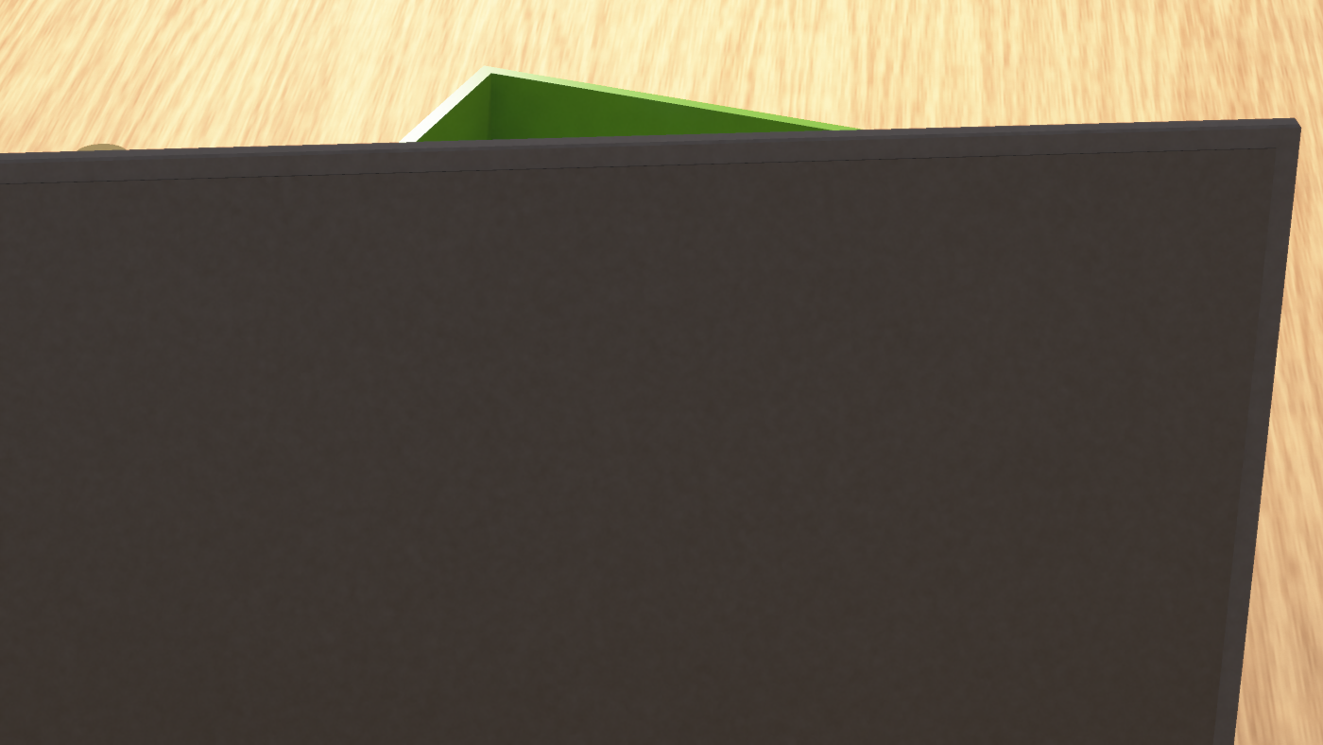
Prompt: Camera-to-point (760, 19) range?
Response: Roughly 9.0 feet.

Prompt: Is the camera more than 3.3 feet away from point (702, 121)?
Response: Yes

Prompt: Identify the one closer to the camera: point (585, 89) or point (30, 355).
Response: The nearer one is point (30, 355).

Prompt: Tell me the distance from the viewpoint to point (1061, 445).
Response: Roughly 4.6 feet.

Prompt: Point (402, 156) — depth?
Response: It's about 4.4 feet away.

